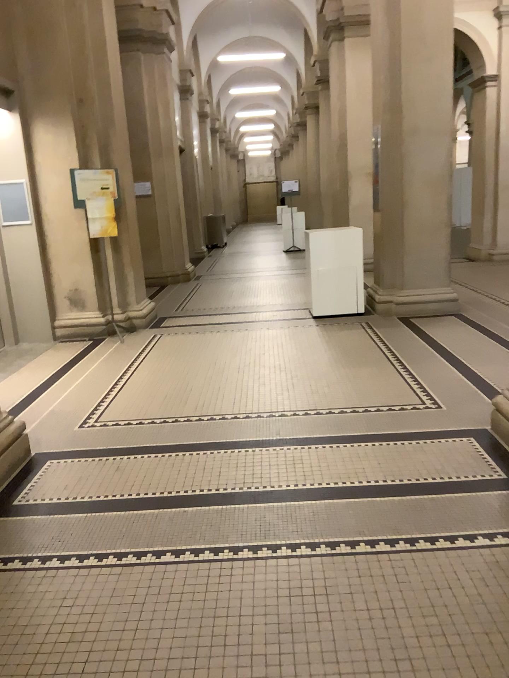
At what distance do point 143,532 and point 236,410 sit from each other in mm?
1491

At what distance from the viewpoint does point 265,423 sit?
362 centimetres

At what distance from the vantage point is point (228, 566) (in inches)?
86.8

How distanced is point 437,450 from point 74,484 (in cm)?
194

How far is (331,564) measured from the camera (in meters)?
2.19

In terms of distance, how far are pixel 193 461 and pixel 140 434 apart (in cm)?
57

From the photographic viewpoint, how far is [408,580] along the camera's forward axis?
6.83ft

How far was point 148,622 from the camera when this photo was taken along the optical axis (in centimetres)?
196

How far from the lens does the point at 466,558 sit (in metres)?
2.16

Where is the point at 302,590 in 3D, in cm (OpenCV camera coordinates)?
(17, 92, 206)

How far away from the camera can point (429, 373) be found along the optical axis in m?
4.35

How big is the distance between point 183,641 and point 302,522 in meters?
0.77

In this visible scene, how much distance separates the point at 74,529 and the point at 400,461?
1.66m

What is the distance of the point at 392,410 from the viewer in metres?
3.70

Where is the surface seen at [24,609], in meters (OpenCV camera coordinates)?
(-0.84, 0.99, 2.07)

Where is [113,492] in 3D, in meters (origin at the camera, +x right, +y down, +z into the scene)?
(-0.70, 0.77, 2.83)

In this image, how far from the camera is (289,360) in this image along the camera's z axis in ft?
16.1
